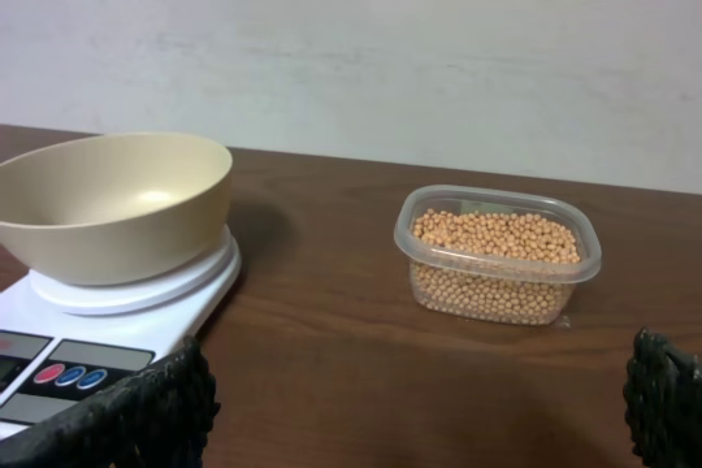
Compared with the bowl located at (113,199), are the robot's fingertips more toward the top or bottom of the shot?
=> Bottom.
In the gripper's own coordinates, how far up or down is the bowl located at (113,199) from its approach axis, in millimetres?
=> 60 mm down.
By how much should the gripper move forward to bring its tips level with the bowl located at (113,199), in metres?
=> 0.285 m.
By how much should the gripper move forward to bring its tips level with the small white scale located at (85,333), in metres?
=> 0.162 m.
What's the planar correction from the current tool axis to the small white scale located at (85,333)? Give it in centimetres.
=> 22.9 cm left / 11.4 cm down.
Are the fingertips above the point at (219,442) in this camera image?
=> Yes.
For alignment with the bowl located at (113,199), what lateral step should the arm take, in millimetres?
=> 273 mm left.
